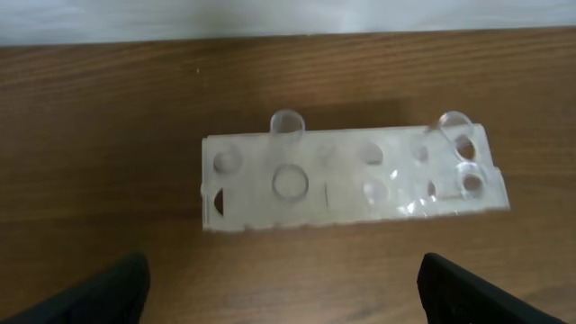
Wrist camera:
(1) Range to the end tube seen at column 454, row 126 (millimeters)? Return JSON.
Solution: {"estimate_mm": 189}
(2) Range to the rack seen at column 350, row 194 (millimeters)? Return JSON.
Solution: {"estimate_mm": 174}
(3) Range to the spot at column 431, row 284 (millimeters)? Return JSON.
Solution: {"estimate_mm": 84}
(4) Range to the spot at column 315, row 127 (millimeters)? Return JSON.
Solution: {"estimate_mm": 277}
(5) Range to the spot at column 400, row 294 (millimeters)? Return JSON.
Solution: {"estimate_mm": 245}
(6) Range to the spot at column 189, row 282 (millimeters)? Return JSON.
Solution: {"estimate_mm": 240}
